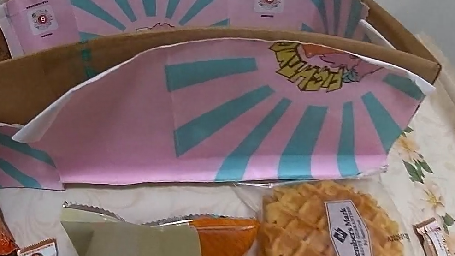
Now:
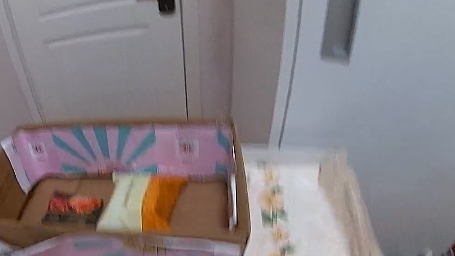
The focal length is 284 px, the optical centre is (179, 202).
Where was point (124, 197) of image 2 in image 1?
hidden
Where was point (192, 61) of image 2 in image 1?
out of view
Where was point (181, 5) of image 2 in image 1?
out of view
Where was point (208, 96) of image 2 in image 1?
hidden
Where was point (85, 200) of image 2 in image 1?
hidden
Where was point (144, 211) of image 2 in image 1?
hidden
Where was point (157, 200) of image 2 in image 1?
hidden
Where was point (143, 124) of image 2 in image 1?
out of view
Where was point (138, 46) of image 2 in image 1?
out of view
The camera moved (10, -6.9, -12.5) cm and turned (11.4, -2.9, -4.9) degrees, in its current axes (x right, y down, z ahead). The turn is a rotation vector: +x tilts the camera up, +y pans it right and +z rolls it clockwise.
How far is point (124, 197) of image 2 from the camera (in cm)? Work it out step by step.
In image 1: hidden, so can't triangulate
Depth by eye: about 31.6 cm
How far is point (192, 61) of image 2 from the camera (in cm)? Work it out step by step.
In image 1: out of view, so can't triangulate
Depth by eye: about 106.9 cm
